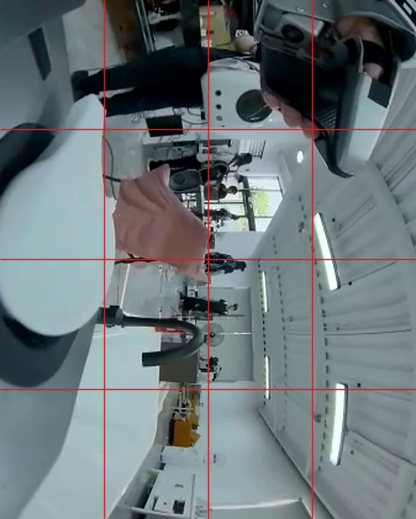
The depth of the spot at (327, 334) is 9 feet.
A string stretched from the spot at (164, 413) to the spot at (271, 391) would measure 9 feet.
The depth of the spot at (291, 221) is 13 feet.
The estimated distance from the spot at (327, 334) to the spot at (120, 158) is 13 feet.
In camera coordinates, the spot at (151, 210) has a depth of 3 feet.
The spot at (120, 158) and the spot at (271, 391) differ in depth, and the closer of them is the spot at (120, 158).
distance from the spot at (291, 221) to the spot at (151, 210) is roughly 12 feet
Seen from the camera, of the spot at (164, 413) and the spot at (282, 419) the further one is the spot at (282, 419).
